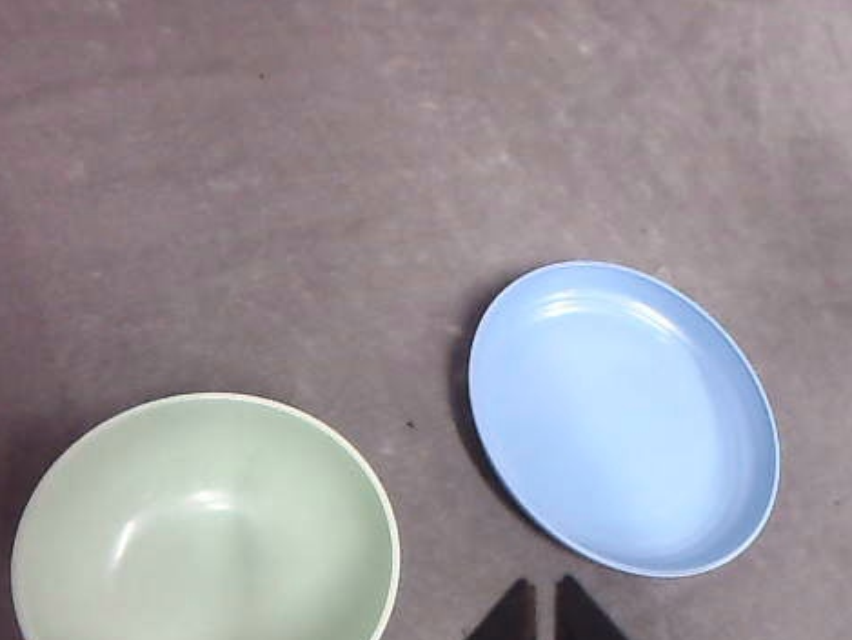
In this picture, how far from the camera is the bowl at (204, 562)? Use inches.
Roughly 14.3 inches
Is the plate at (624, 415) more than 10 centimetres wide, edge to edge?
Yes
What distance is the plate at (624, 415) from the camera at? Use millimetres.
Roughly 492 millimetres
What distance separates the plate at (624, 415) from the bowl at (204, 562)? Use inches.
Roughly 9.6 inches
